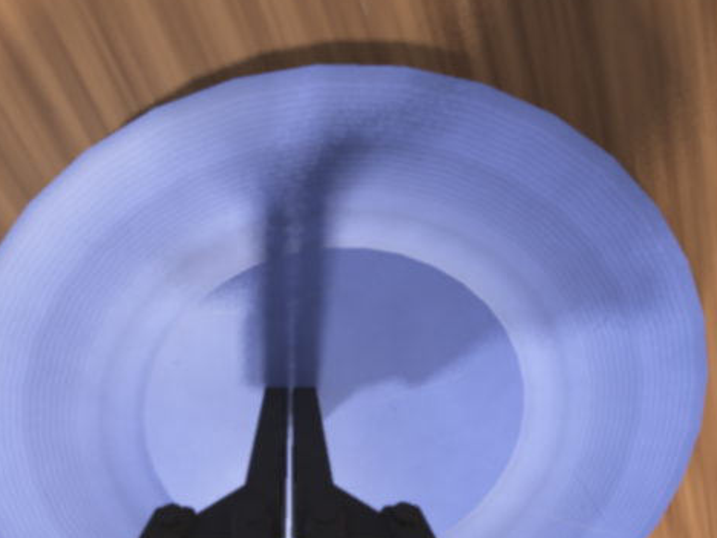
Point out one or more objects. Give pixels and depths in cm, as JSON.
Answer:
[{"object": "plate", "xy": [360, 284], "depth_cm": 12.5}]

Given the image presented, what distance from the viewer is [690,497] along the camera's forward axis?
0.175 metres

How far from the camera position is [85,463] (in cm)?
12.4

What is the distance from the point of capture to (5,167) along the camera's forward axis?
0.104 meters

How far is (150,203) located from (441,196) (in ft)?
0.222

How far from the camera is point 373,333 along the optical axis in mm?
130

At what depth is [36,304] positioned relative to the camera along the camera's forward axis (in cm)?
10.2

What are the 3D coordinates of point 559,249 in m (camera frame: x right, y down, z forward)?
(0.049, -0.005, 0.120)

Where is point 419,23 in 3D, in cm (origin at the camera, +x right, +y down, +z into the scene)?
(1.4, -5.8, 10.9)

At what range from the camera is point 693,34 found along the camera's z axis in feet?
0.394

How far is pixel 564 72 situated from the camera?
4.65 inches

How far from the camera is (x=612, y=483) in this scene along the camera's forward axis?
14.8cm
